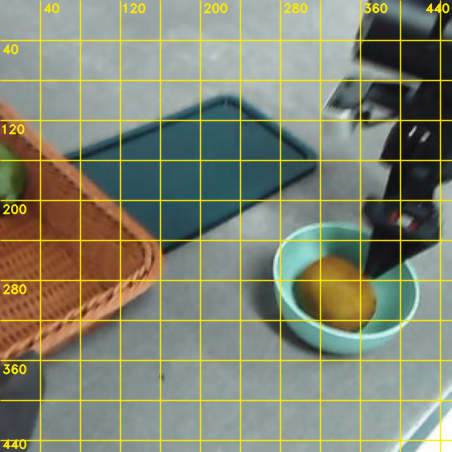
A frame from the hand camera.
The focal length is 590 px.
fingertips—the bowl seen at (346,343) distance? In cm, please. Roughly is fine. About 35 centimeters
